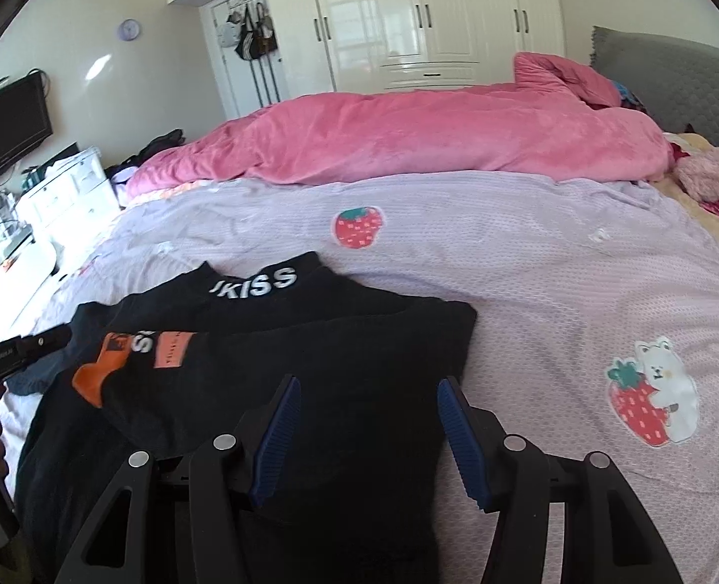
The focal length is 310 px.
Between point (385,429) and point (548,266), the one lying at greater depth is point (548,266).
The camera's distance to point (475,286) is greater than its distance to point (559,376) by 7.0 centimetres.
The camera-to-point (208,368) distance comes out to 21.2 centimetres.
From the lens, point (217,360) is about 21.7 centimetres away.
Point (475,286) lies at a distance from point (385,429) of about 13.8 centimetres.
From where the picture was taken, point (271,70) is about 252.6 centimetres away.
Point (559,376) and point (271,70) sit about 354.6 centimetres from each other.
